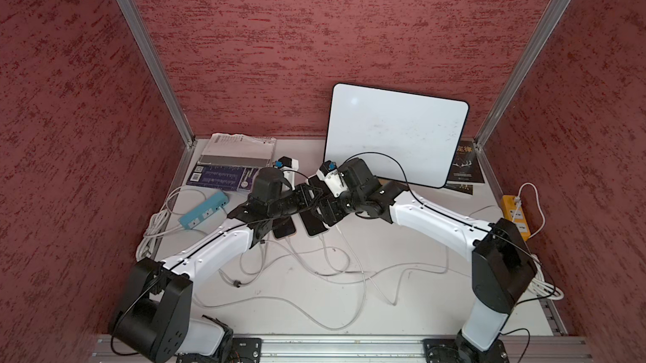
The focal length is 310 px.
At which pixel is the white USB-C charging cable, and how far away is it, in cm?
(365, 289), 81.5 cm
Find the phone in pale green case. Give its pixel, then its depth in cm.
(317, 226), 82.2 cm
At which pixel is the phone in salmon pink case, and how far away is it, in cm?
(281, 231), 96.4 cm
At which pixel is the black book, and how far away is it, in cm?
(465, 167), 111.8 cm
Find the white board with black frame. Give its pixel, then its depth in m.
(412, 138), 0.970 m
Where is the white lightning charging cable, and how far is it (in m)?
(394, 300), 0.846 m
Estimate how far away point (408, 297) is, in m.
0.863
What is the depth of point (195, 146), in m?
1.217
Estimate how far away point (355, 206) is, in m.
0.732
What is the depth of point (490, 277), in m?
0.467
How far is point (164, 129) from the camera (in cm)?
109.1
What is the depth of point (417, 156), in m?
0.978
